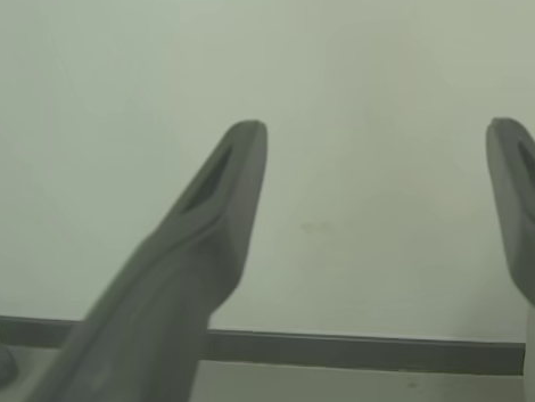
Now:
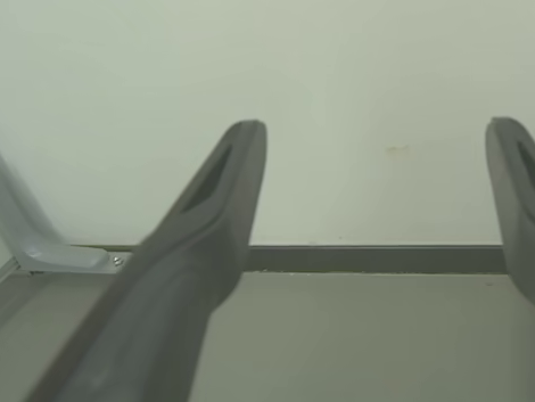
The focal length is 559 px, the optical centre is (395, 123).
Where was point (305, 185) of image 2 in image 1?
hidden
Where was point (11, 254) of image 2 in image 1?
out of view
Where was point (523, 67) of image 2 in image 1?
[460, 146]
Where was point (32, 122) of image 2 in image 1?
out of view
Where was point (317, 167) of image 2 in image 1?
hidden
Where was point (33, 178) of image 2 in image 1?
out of view
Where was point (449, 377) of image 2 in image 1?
out of view
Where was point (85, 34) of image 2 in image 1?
out of view
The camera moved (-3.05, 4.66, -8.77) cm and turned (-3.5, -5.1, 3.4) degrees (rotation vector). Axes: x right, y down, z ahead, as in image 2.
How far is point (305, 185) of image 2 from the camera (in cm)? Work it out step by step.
Same point in image 1: hidden, so can't triangulate
Depth ≈ 77.5 cm
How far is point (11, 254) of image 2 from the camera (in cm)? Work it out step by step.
Same point in image 1: out of view, so can't triangulate
Depth ≈ 87.7 cm
